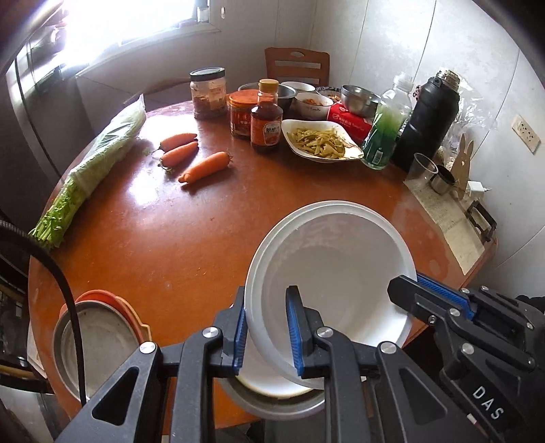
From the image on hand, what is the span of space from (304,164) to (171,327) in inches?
14.44

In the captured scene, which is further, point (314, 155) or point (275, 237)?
point (314, 155)

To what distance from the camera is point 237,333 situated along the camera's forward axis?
0.08m

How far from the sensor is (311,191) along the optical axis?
1.180 ft

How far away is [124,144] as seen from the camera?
0.36 meters

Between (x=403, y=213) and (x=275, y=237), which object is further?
(x=403, y=213)

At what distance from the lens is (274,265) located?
0.365 ft

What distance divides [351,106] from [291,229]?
0.47m

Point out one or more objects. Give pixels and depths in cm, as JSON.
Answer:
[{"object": "white plate", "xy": [269, 383], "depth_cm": 17.1}, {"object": "metal dish", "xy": [273, 406], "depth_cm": 15.9}, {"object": "carrots", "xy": [180, 154], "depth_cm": 36.8}, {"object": "white bowl", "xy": [336, 269], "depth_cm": 14.6}, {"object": "round table", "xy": [163, 225], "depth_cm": 30.2}]

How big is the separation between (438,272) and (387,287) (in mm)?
278

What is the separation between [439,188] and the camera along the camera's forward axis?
1.295 feet

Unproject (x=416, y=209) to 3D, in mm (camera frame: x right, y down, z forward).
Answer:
(311, -61, 365)

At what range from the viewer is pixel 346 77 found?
89.8 cm

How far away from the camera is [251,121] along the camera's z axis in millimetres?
361

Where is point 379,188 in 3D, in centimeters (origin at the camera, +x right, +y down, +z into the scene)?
(22.6, -10.2, 38.4)

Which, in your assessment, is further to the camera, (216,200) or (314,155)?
(314,155)

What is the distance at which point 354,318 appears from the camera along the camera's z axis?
0.461 feet

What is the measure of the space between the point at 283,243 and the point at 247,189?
25.9cm
